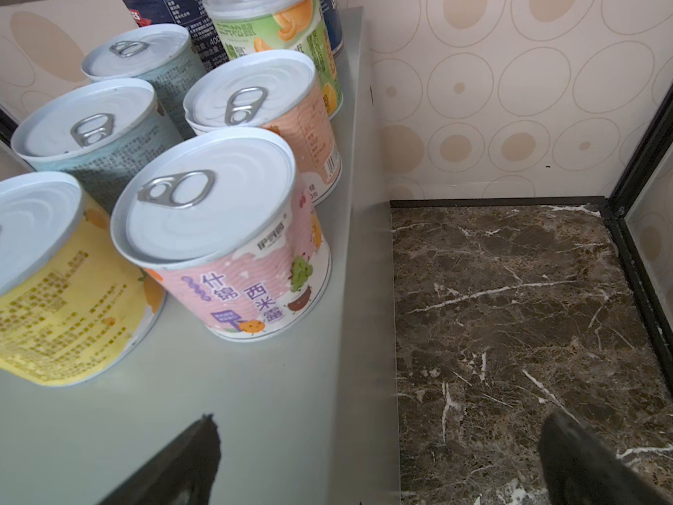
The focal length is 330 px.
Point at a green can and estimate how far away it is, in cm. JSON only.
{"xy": [261, 0], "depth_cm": 19.6}
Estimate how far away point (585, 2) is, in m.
0.43
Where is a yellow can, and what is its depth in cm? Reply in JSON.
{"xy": [26, 295], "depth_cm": 12.4}
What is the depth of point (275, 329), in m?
0.16
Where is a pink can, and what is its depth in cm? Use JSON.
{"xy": [215, 220], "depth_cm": 12.6}
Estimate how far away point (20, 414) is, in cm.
15.3
